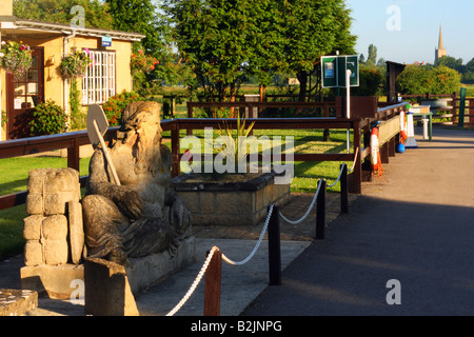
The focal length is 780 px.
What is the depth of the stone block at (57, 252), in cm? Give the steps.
Endpoints: (42, 251), (68, 252)
Physical span: about 21.4 cm
Span in the image = sqrt((68 - 42)^2 + (252 - 251)^2) = 26 px
Depth = focal length * physical span / span in the image = 780 * 21.4 / 26 = 642.0 cm
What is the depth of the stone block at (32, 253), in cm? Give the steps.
Endpoints: (33, 240), (33, 266)
Physical span: about 22.0 cm
Span in the image = 266 - 240 = 26 px
Depth = focal length * physical span / span in the image = 780 * 22.0 / 26 = 660.0 cm
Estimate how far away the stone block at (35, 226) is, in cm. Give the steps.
Endpoints: (34, 214), (34, 240)
Physical span: about 21.1 cm
Span in the image = 240 - 214 = 26 px
Depth = focal length * physical span / span in the image = 780 * 21.1 / 26 = 633.0 cm
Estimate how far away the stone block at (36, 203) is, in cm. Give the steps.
Endpoints: (35, 193), (35, 214)
Physical span: about 17.4 cm
Span in the image = 214 - 193 = 21 px
Depth = focal length * physical span / span in the image = 780 * 17.4 / 21 = 646.3 cm
